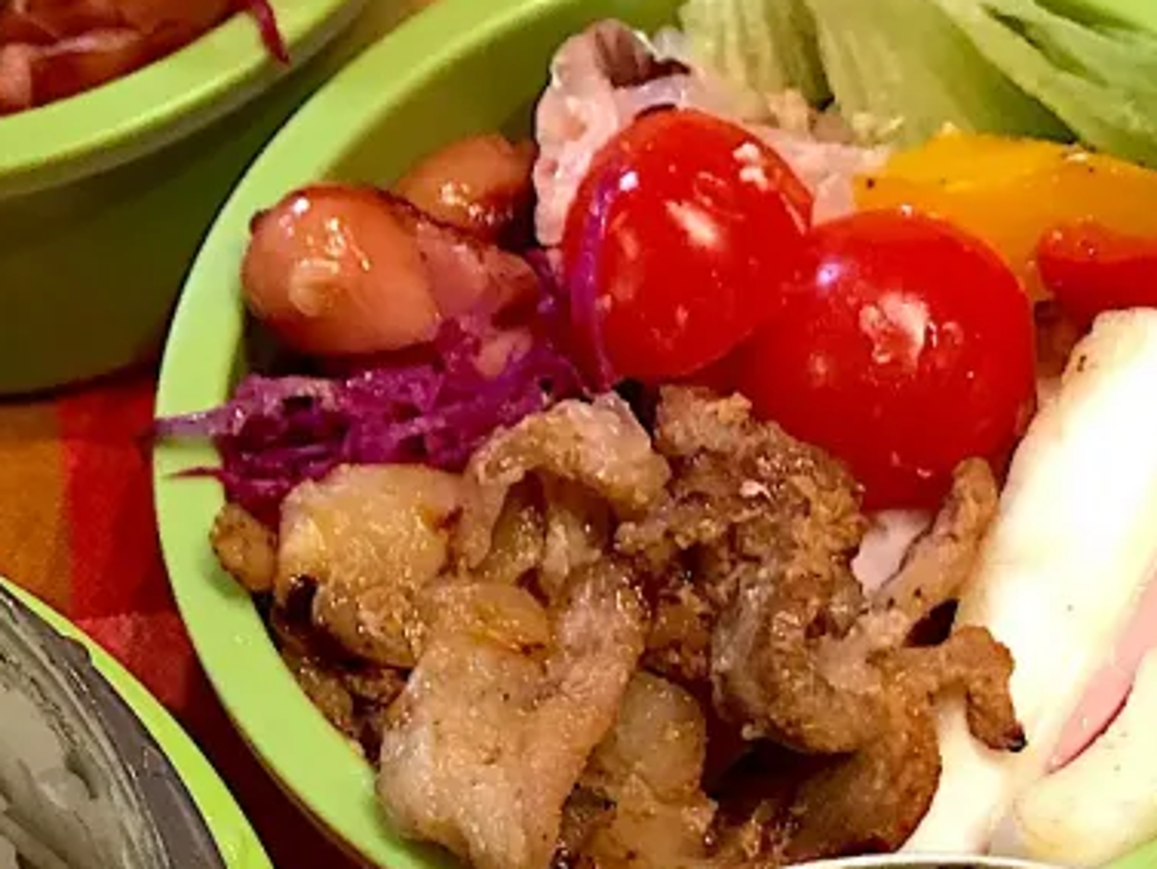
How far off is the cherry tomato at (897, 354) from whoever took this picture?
37.7 centimetres
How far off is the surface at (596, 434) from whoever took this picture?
37.6 centimetres
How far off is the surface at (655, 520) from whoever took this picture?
37.5 centimetres
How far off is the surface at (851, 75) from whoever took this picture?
41.0 centimetres
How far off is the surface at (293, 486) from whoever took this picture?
38.9 centimetres
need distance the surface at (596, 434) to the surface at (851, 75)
5.9 centimetres
